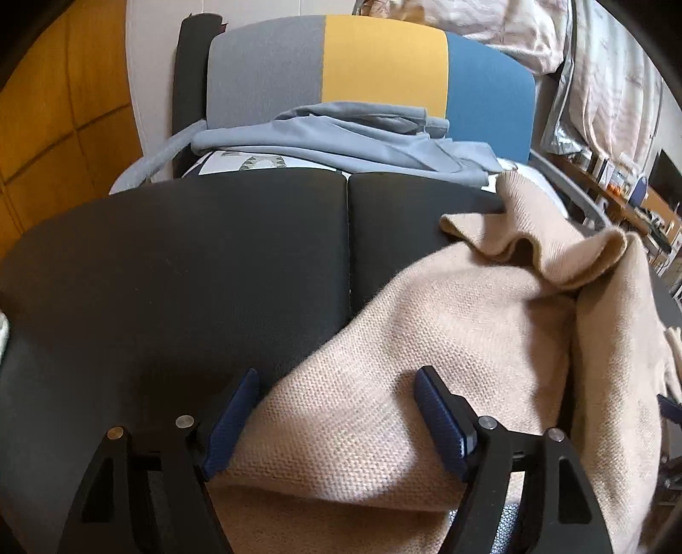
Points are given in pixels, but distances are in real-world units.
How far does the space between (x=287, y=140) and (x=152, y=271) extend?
475mm

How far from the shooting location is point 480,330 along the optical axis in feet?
0.41

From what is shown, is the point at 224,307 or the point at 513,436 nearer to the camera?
the point at 513,436

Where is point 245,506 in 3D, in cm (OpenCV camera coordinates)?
(-3.5, 8.2, 7.4)

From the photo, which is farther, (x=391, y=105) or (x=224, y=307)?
(x=391, y=105)

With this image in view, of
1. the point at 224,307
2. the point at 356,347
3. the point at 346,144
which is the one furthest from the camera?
the point at 346,144

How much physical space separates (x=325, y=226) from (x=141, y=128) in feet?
4.35

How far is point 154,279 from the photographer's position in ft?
0.56

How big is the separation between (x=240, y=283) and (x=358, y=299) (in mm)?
79

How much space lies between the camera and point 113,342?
0.13 metres

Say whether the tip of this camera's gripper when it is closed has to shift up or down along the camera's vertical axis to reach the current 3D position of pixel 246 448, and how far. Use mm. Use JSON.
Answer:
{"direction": "down", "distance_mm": 22}

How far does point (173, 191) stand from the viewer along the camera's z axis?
26.2cm

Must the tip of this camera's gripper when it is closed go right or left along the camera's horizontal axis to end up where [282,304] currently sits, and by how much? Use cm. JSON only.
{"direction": "left", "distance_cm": 3.2}

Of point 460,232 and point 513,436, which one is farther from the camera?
point 460,232

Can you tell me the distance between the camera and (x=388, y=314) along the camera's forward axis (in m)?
0.14

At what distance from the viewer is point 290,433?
8.9cm

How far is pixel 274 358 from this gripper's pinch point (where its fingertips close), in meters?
0.03

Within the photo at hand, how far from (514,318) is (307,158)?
1.677 ft

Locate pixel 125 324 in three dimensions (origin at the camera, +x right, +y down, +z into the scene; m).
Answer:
(-0.148, 0.019, 0.142)

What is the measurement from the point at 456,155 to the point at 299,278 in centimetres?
59.0

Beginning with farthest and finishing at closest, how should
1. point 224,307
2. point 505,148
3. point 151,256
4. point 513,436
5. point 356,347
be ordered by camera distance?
1. point 505,148
2. point 151,256
3. point 224,307
4. point 356,347
5. point 513,436

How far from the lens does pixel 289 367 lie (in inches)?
5.23

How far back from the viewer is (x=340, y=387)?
107mm

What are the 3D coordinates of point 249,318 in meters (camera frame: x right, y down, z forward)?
(-0.051, 0.013, 0.151)

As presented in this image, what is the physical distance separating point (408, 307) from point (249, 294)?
9.9cm

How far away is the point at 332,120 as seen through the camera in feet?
1.75

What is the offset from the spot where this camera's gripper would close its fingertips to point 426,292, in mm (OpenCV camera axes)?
(51, -37, 9)
